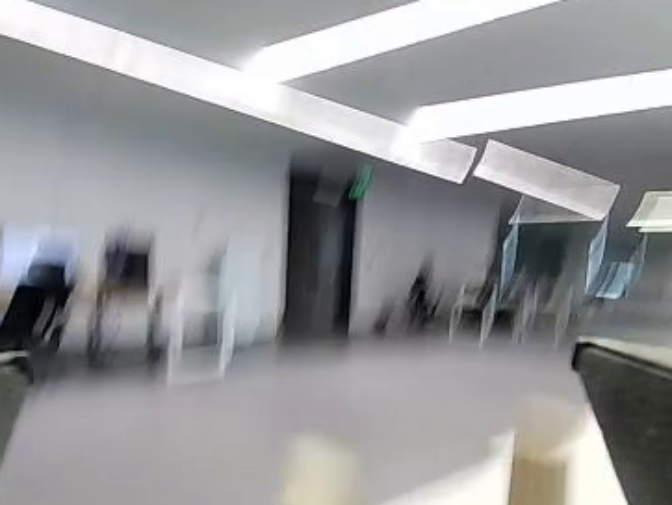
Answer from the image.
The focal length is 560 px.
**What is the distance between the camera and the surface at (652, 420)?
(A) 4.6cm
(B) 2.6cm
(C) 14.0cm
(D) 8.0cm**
(D)

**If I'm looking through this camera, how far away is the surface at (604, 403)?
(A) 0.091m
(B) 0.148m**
(A)

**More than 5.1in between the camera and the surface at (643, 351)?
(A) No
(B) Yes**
(A)

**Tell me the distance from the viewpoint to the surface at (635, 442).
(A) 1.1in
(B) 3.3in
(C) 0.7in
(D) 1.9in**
(B)

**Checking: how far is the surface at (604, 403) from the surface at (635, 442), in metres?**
0.009m

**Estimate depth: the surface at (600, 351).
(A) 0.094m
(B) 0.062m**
(A)

